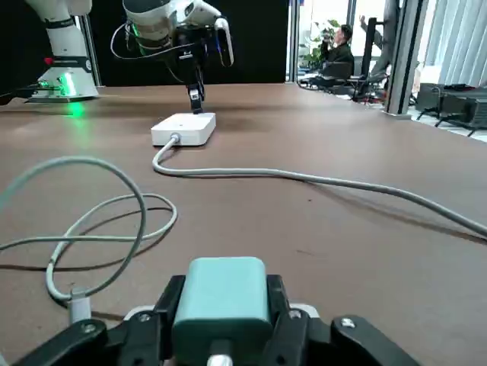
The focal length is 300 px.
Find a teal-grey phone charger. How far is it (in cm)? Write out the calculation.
Pixel: (224, 306)
Endpoints: (176, 311), (268, 311)
Span in pixels = 268 − 176 = 92 px
True span ≈ 3.6 cm
Distance = focal length × true span / span in pixels = 300 × 3.6 / 92 = 11.7 cm
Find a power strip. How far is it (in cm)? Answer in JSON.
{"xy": [193, 129], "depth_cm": 46.6}
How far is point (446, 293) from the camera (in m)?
0.173
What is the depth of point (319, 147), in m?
0.466
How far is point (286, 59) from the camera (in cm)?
166.8
